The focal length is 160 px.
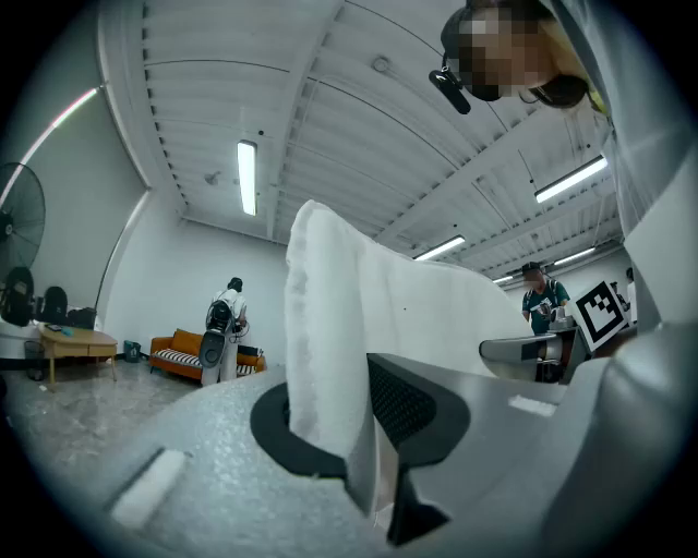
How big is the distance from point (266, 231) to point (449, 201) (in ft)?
10.870

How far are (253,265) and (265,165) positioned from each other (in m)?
1.905

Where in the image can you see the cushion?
(326,326)

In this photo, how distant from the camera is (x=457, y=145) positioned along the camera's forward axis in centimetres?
129.4

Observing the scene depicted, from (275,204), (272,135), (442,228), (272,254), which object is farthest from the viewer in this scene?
(272,254)

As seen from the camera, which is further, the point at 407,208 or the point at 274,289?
the point at 274,289

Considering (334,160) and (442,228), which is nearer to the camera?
(334,160)

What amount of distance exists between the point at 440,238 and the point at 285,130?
3.010 metres

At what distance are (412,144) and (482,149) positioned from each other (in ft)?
2.627

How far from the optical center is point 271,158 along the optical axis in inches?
64.29

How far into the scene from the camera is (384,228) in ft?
9.330

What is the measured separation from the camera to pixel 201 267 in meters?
2.460

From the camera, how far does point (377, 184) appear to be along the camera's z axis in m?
1.988

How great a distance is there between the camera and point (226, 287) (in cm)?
261.1

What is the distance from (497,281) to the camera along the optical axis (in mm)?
4325

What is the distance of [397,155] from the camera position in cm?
155.7

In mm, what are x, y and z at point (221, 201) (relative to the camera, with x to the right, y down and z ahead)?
(-2290, -1329, 2305)

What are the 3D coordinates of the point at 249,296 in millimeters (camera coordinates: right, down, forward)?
(-1916, 380, 2764)
